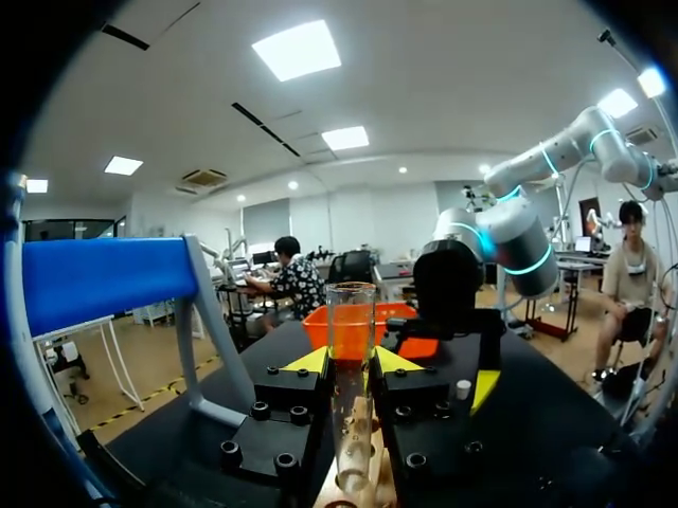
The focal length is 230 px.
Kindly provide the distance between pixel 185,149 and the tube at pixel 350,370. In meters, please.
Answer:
3.50
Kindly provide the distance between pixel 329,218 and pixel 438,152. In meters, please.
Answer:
2.89
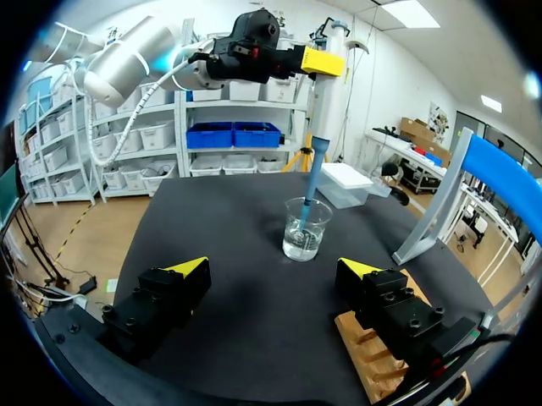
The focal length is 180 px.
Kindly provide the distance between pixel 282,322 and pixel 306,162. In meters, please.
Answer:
1.63
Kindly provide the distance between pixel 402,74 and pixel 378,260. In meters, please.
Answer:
3.50
